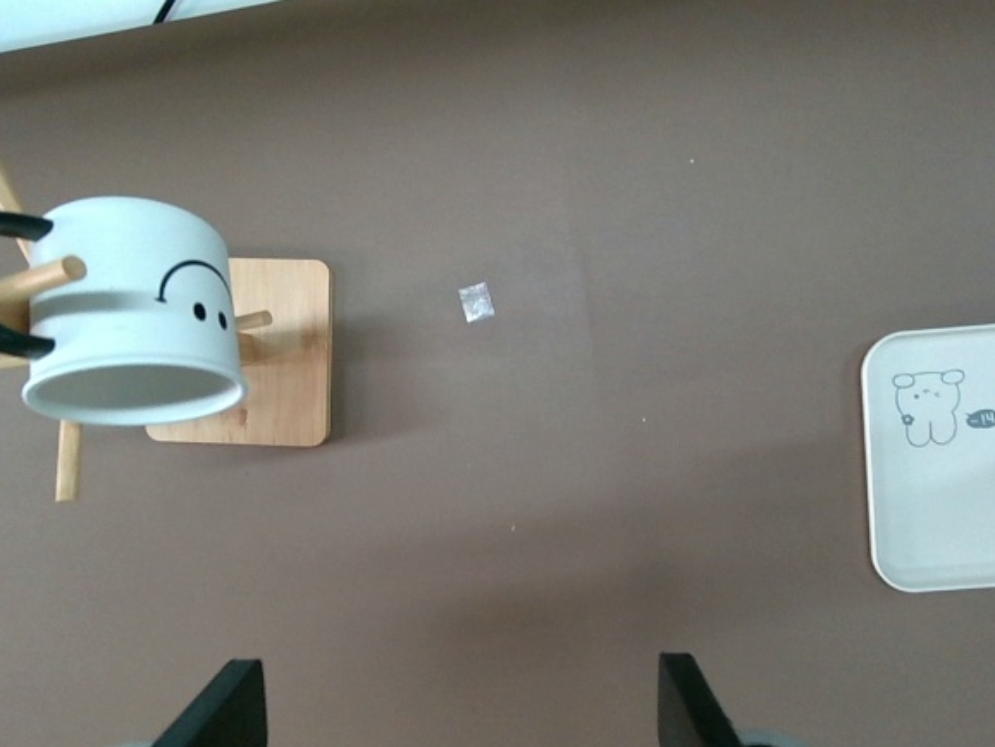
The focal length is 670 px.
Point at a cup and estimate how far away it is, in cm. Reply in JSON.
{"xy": [129, 346], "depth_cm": 28.7}
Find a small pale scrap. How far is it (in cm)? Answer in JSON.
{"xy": [474, 298], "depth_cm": 57.1}
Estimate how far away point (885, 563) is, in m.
0.562
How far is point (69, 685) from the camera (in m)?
0.604
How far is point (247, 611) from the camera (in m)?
0.593
